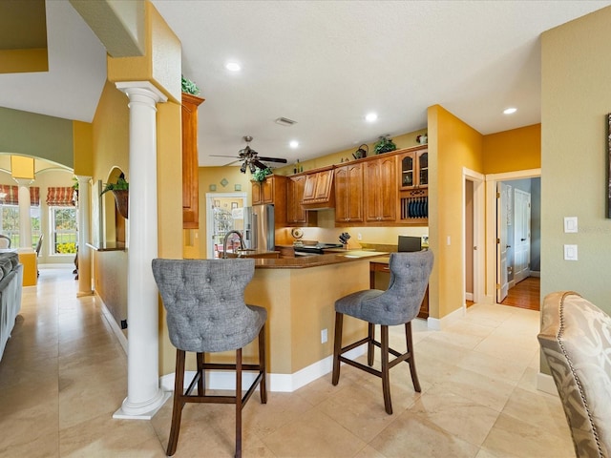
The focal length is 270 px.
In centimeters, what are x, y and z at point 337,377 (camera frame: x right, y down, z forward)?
(26, 121, 225)

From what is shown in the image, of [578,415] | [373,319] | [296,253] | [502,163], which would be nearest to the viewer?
[578,415]

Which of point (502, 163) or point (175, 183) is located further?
point (502, 163)

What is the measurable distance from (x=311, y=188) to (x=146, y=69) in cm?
403

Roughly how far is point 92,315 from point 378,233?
15.4 feet

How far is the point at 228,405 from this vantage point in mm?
2014

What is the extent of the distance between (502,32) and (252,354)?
3.22m

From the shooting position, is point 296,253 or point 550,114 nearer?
point 550,114

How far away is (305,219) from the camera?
5.97 metres

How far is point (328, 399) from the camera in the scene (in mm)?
2068

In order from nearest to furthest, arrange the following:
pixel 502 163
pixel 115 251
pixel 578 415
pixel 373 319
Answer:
pixel 578 415 < pixel 373 319 < pixel 115 251 < pixel 502 163

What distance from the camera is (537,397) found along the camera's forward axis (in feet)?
6.89

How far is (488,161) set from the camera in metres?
4.45

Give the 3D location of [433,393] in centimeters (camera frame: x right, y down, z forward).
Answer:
(100, 128, 214)

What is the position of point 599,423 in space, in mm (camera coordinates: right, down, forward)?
(746, 494, 699)

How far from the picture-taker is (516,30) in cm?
212

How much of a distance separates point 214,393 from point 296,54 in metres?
2.87

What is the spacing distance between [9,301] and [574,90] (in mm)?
5252

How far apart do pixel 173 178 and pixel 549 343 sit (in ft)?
7.46

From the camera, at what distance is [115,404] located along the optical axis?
6.61 ft

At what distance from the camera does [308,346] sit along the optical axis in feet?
7.55

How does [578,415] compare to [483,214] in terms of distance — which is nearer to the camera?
[578,415]

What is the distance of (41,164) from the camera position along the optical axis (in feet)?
24.4
